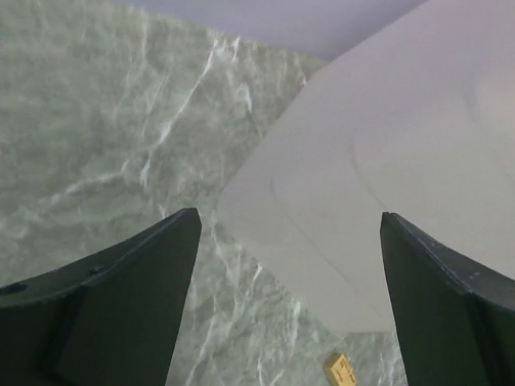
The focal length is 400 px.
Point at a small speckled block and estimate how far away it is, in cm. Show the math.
Position in the image: (339, 373)
Opposite edges: (329, 381), (351, 369)
Apparent size = sqrt((351 - 329)^2 + (381 - 369)^2) = 25 px
Actual size: about 2.5 cm
Distance from the camera = focal length * actual size / apparent size = 400 * 2.5 / 25 = 40.0 cm
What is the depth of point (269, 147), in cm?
35.5
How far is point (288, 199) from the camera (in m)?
0.292
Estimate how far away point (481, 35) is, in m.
0.236
